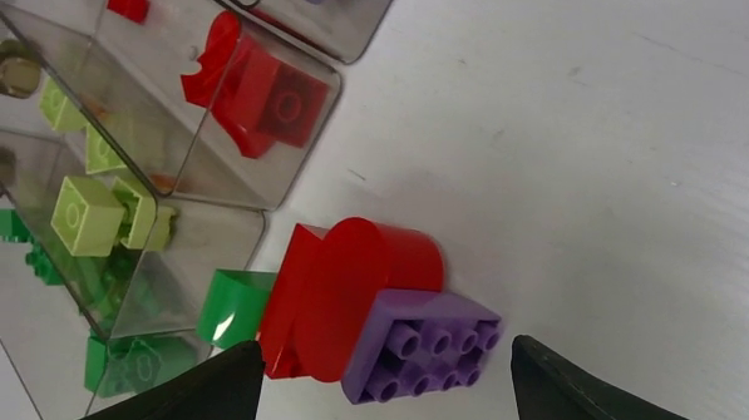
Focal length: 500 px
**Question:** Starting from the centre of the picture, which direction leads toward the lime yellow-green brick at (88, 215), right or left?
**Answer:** left

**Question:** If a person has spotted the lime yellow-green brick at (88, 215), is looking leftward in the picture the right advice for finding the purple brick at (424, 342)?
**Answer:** no

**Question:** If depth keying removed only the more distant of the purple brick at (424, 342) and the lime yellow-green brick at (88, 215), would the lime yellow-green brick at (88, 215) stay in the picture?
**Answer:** no

